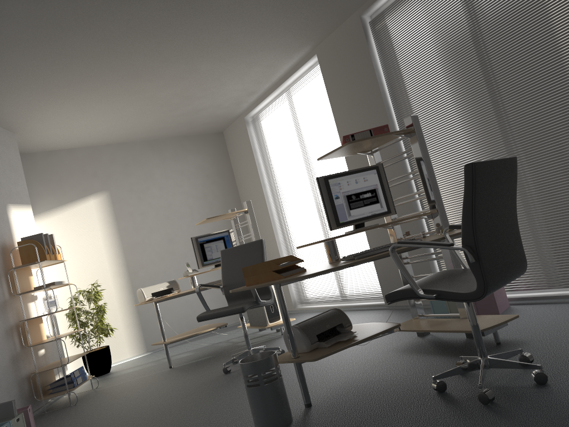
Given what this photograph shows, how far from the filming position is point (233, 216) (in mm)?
6115

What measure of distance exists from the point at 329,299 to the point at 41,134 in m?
4.14

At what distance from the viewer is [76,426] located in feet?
12.3

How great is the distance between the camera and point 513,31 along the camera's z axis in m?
3.63

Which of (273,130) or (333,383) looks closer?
(333,383)

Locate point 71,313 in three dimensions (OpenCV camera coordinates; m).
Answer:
(-2.53, 1.19, 5.87)

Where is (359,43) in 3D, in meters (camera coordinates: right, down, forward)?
(0.75, -1.69, 4.92)

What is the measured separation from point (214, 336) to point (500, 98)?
15.4 ft

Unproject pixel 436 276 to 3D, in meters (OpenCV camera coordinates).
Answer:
(0.81, 0.33, 2.63)

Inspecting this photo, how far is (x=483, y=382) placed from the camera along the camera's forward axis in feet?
8.03

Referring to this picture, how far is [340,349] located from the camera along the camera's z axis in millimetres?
2741

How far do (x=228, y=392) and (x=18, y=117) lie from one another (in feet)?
12.4

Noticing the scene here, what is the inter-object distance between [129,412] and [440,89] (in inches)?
144

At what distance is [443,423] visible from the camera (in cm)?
211

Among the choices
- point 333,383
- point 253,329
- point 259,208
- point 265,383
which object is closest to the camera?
point 265,383

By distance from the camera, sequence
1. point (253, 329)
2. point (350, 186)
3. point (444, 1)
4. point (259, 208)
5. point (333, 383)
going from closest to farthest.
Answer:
point (333, 383), point (350, 186), point (444, 1), point (253, 329), point (259, 208)

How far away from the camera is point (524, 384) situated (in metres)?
2.29

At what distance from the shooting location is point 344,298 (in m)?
6.07

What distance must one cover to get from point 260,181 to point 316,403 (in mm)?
4682

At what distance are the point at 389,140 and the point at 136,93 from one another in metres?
3.18

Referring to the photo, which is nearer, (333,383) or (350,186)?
(333,383)

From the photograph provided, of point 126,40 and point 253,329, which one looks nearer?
point 126,40

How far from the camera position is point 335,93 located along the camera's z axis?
5377mm
